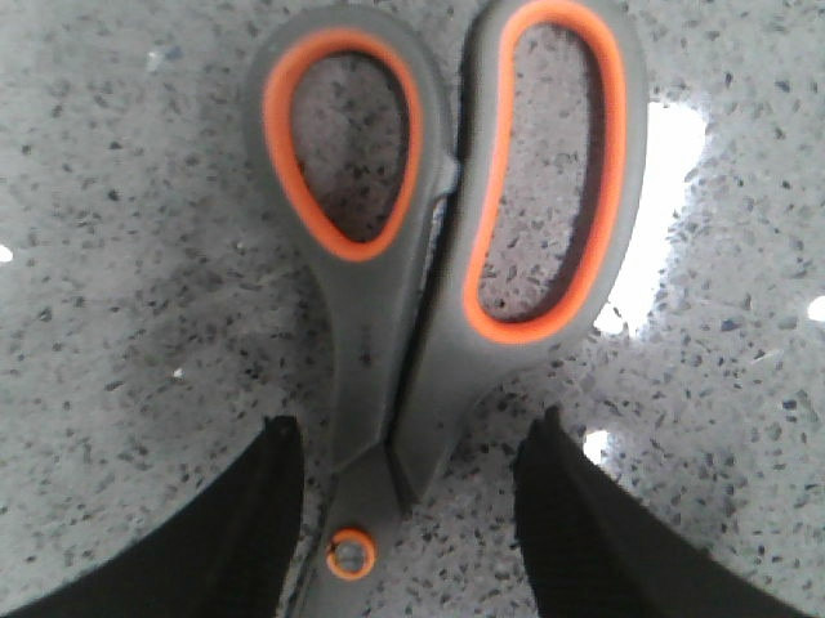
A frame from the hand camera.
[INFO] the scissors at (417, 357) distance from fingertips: 2 cm
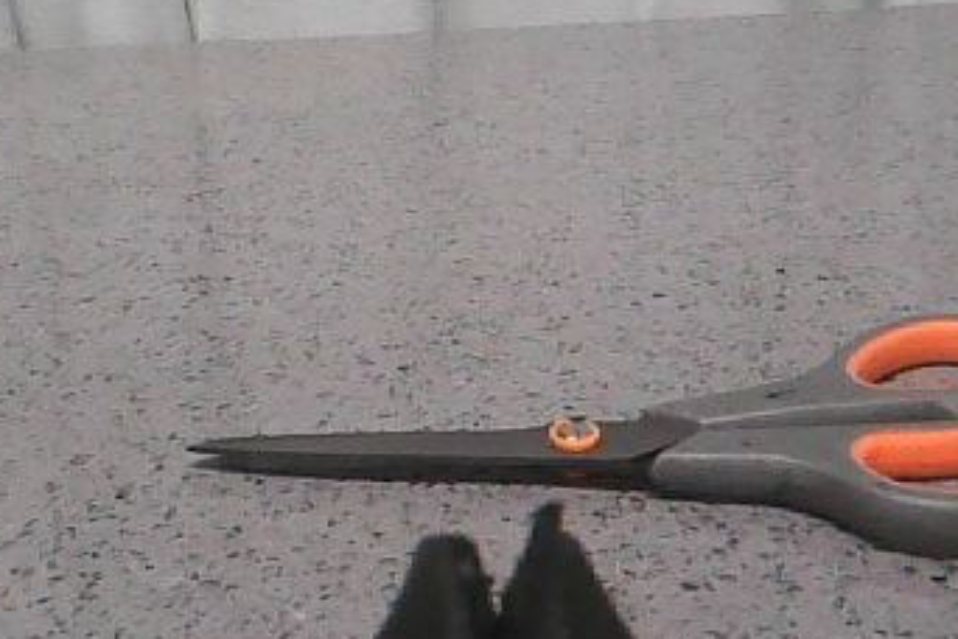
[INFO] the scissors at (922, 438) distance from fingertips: 19 cm
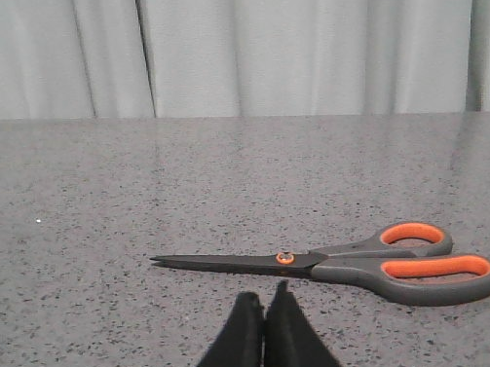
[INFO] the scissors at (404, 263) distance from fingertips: 18 cm
